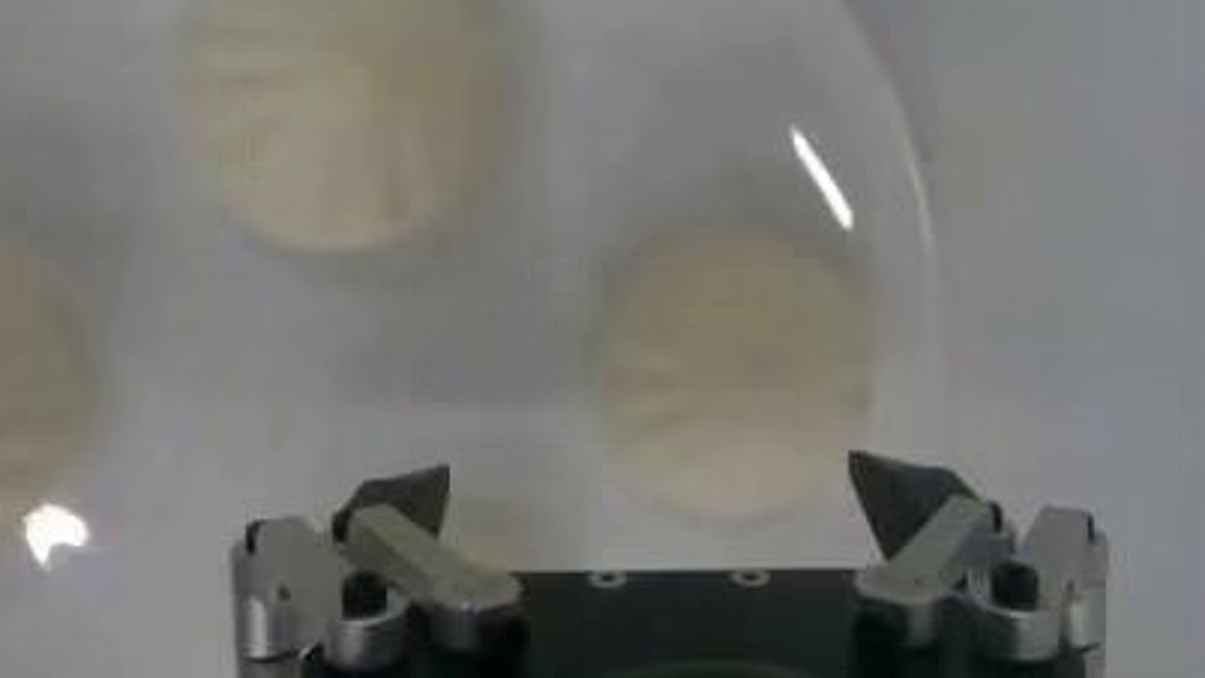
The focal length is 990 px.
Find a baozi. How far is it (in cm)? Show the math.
Location: (738, 370)
Opposite edges: (731, 232), (731, 514)
Span in pixels = 514 - 232 = 282 px
Physical span ≈ 8.5 cm
Depth = focal length · physical span / span in pixels = 990 · 8.5 / 282 = 29.8 cm
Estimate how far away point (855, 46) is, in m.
0.286
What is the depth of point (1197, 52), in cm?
35.1
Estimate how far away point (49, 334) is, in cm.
23.0
